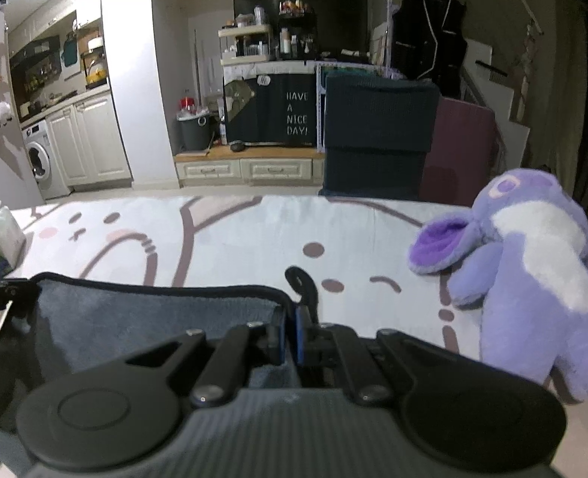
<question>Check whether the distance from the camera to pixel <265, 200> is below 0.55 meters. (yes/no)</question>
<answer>Yes</answer>
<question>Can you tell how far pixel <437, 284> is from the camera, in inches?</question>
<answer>8.5 inches</answer>
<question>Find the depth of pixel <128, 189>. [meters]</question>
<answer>2.015 meters</answer>
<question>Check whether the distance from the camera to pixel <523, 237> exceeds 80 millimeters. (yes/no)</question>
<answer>Yes</answer>
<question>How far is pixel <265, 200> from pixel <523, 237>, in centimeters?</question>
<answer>26.8 centimeters</answer>
